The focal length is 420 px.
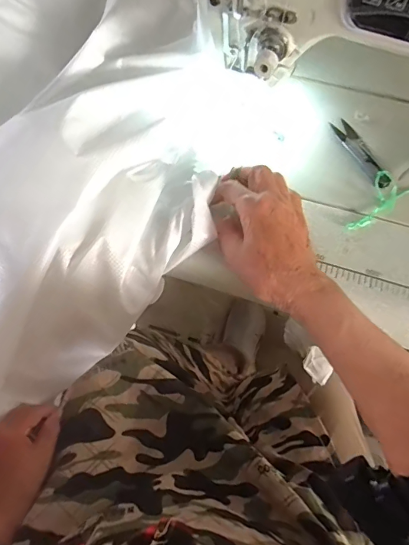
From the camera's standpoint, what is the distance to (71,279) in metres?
0.36

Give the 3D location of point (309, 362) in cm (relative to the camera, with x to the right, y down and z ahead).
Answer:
(13.1, 11.3, 52.0)

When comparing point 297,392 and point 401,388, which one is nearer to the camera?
point 401,388

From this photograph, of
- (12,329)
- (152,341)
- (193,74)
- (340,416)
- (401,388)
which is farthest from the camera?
(152,341)

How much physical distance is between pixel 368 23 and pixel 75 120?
0.24 m

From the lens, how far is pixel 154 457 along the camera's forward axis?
1.531 feet

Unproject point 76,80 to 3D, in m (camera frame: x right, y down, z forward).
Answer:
(-0.128, -0.192, 0.418)

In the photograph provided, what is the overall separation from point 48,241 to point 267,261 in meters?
0.17

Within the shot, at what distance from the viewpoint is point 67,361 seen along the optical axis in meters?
0.44

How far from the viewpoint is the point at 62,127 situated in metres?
0.35

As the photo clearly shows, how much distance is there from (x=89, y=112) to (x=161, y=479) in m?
0.36

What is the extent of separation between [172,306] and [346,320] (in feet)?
2.34

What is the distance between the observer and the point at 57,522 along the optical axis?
15.86 inches

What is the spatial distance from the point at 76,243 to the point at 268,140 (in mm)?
227

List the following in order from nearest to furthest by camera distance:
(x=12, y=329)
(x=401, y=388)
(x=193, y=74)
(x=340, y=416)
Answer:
1. (x=401, y=388)
2. (x=12, y=329)
3. (x=193, y=74)
4. (x=340, y=416)

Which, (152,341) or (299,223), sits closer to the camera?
(299,223)

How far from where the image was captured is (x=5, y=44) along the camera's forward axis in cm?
45.1

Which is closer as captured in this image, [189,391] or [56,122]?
[56,122]

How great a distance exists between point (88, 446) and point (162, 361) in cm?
14.2

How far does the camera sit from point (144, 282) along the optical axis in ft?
1.21

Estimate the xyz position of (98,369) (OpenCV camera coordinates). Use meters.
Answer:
(-0.133, 0.122, 0.525)

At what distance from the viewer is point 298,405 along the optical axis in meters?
0.52

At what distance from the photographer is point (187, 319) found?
3.209 ft
